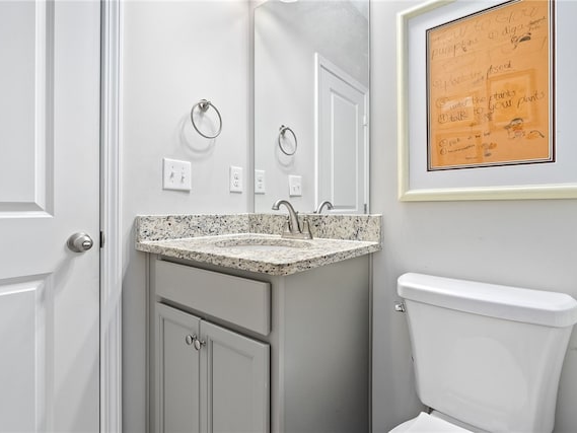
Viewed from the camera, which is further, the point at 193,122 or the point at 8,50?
the point at 193,122

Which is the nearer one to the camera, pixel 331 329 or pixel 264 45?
pixel 331 329

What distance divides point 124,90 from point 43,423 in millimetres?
1091

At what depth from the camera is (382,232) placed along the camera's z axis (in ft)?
3.89

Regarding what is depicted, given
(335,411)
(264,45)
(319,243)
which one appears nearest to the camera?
(335,411)

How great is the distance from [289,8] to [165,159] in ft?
2.98

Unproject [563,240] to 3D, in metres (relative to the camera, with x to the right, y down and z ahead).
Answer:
(0.74, 0.07, 0.87)

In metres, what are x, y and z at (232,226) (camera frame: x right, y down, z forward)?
(-0.26, 0.05, 1.48)

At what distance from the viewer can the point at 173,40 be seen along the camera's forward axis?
1276mm

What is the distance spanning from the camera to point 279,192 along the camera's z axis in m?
1.50

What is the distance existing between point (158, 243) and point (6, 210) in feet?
1.39

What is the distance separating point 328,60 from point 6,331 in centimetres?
144

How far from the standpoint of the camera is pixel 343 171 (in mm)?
1283

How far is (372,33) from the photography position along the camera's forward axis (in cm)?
121

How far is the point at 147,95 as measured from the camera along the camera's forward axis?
1201 millimetres

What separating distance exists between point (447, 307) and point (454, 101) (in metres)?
0.64

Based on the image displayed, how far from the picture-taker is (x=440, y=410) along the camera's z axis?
3.02 feet

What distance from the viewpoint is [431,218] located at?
1.09m

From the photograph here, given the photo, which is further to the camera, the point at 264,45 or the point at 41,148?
the point at 264,45

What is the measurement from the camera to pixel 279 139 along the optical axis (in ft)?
4.98

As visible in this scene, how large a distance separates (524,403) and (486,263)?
0.37m

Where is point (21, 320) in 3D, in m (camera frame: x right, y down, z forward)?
(-0.77, 0.30, 0.93)

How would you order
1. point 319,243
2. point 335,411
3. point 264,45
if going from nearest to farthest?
point 335,411 → point 319,243 → point 264,45
